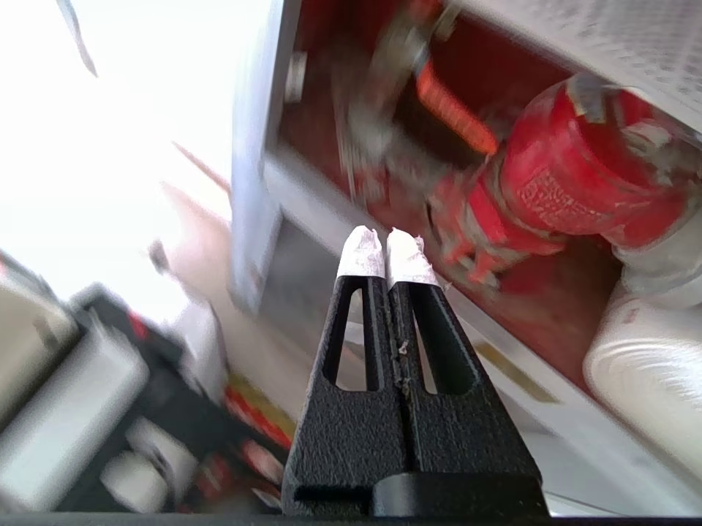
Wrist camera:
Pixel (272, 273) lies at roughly 69.0 centimetres from the camera.
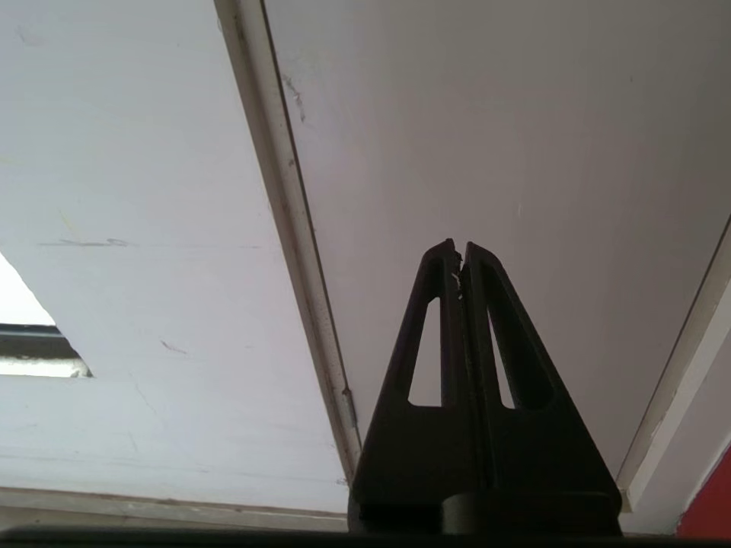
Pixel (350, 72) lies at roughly 51.5 centimetres from the camera.
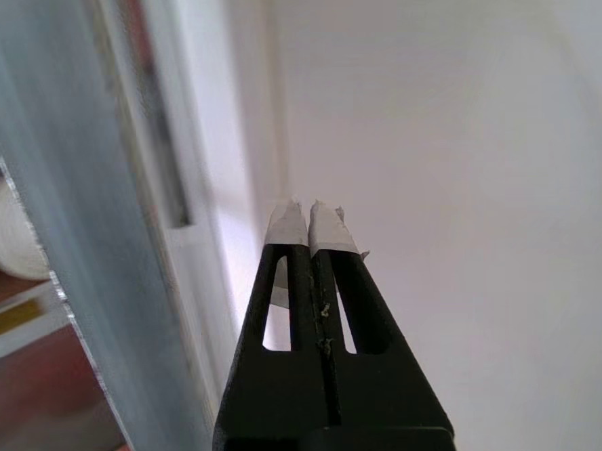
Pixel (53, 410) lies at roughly 70.2 centimetres from the camera.
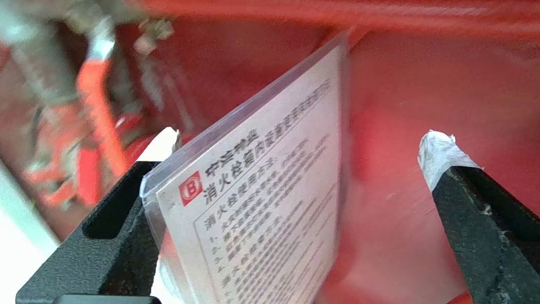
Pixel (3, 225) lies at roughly 30.9 centimetres from the camera.
